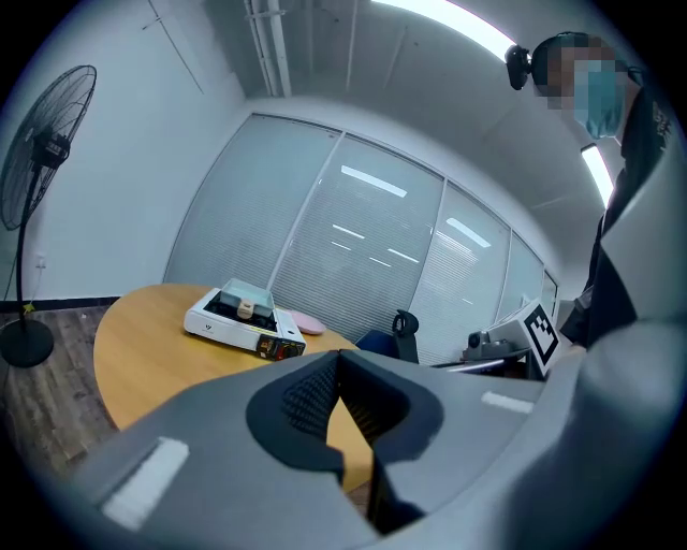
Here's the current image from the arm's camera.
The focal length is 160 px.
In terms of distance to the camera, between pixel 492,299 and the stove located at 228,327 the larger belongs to pixel 492,299.
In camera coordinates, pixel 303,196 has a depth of 1.2 metres.
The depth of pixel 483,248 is 1.4 metres.
